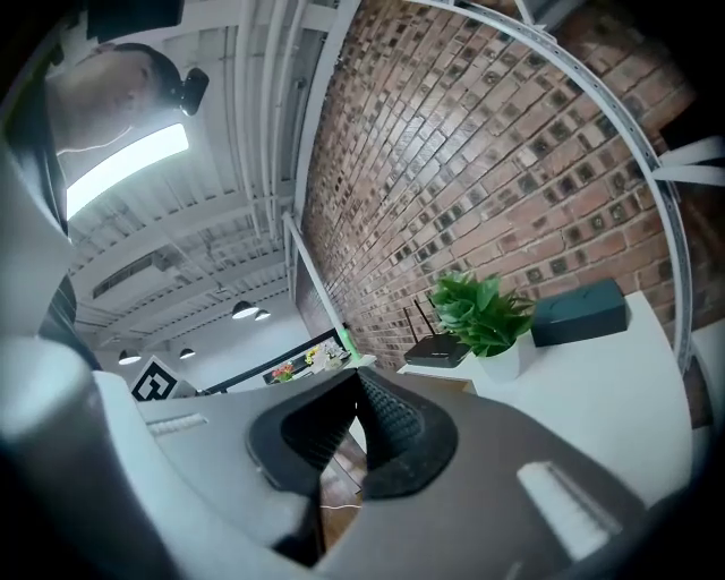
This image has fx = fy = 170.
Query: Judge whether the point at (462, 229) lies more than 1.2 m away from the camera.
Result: nope
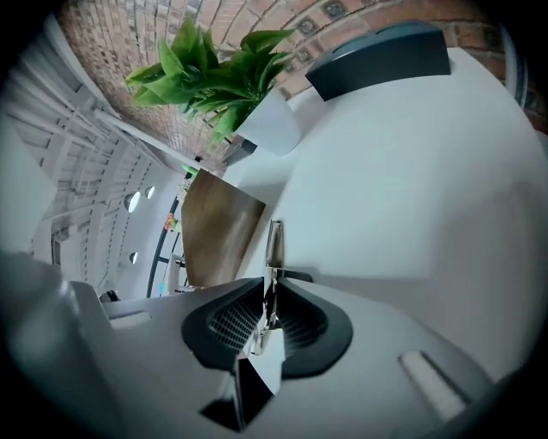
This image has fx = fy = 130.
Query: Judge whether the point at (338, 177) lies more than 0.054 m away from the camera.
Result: yep
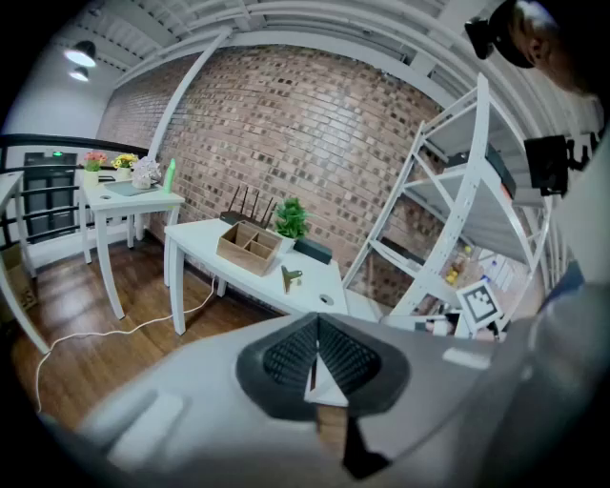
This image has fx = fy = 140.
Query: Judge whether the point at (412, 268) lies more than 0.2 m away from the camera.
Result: yep
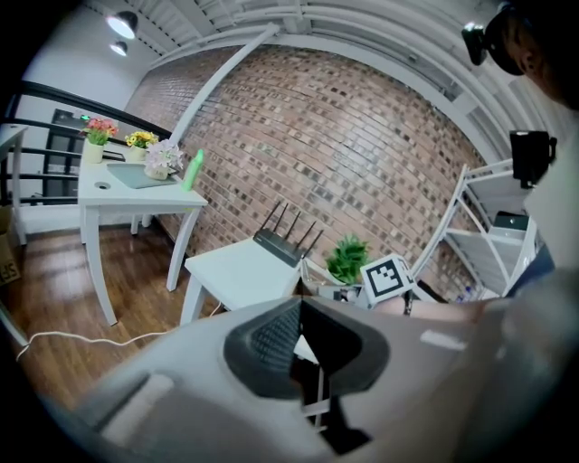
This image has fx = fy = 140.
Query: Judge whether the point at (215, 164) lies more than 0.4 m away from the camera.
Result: yep
